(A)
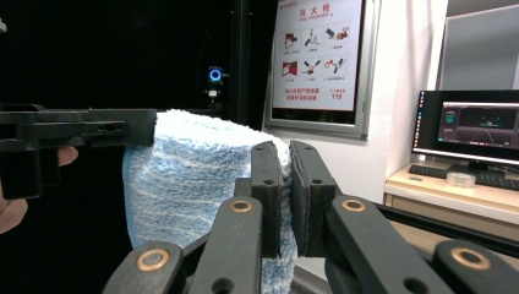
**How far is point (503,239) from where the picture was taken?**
The estimated depth of point (503,239) from the camera is 2.5 feet.

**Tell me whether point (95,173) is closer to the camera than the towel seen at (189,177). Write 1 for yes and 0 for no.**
0

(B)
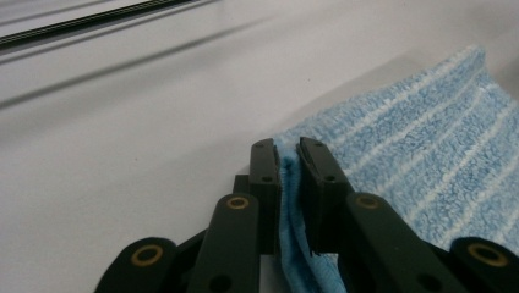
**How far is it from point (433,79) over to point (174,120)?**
The straight-line distance between point (433,79) and point (174,120) is 0.4 feet.

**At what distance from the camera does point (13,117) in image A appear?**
Measured from the camera, point (13,117) in image A is 0.4 feet away.

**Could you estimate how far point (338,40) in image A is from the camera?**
As far as I can tell, point (338,40) in image A is 4.2 feet from the camera.

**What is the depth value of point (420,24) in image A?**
The estimated depth of point (420,24) in image A from the camera is 4.3 feet.

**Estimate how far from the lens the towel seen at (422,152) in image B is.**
The scene depth at the towel seen at (422,152) in image B is 0.3 feet.

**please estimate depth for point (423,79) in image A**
Point (423,79) in image A sits 4.9 feet from the camera.

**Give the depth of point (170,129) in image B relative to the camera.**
The scene depth at point (170,129) in image B is 0.4 feet.

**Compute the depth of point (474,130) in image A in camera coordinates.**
From the lens, point (474,130) in image A is about 4.3 feet away.

